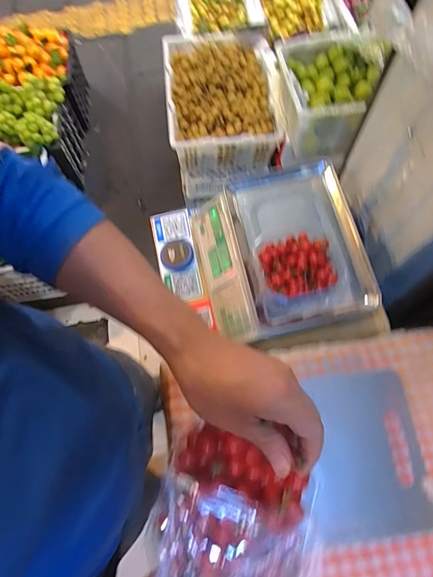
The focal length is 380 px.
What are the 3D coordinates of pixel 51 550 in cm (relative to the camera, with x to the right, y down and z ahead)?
(-12.5, 19.8, 28.6)

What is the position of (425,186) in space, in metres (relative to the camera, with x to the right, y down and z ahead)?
(0.410, -0.200, 0.741)

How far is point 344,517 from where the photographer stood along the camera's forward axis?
57.9 cm

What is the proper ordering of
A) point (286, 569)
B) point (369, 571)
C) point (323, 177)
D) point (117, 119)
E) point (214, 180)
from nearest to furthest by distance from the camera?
1. point (286, 569)
2. point (369, 571)
3. point (323, 177)
4. point (214, 180)
5. point (117, 119)

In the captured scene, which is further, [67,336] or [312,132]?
[312,132]

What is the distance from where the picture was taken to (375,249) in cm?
97.8

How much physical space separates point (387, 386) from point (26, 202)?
1.959 feet

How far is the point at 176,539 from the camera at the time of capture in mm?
330

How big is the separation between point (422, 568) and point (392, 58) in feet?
2.839

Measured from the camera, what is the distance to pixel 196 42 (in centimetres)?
133.8

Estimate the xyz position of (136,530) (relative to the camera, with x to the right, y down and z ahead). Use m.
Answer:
(-0.082, 0.247, 0.386)

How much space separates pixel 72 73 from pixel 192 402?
1.875 meters

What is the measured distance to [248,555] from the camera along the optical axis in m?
0.323

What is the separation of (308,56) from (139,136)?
112.4cm

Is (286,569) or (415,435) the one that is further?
(415,435)

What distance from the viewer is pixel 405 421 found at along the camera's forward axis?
0.619 metres

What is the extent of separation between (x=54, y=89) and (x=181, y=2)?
65.4 centimetres

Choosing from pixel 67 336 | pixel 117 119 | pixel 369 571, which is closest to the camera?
pixel 67 336

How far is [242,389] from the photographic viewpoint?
11.18 inches

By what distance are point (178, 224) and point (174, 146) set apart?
14.76 inches

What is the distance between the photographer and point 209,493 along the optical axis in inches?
13.51

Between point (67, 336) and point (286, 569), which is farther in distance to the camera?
point (67, 336)

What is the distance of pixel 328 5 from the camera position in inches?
60.83
